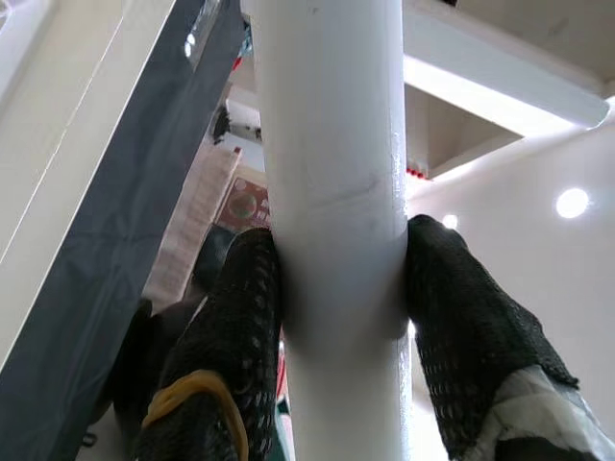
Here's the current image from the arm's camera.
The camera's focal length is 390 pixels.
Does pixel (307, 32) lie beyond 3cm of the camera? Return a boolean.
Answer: true
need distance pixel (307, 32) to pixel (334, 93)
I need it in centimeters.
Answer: Close to 1.2cm.
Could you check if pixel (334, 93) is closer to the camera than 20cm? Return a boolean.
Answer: true
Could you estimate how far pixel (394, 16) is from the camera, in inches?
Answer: About 3.0in from the camera.
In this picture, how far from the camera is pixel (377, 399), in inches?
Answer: It's roughly 3.6in from the lens.
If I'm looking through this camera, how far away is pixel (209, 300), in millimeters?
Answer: About 72mm from the camera.
